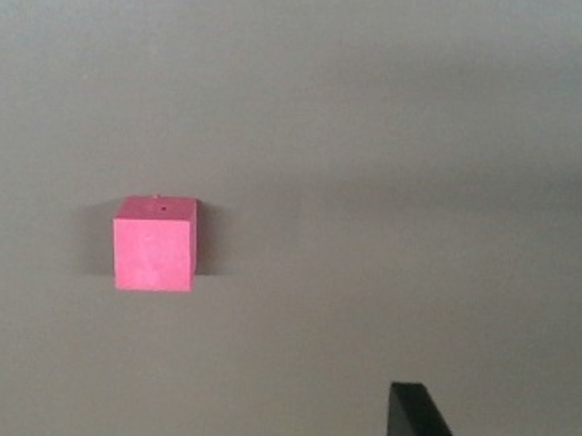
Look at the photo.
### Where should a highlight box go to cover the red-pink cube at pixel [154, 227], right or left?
Left

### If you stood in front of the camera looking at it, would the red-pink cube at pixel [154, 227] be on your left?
No

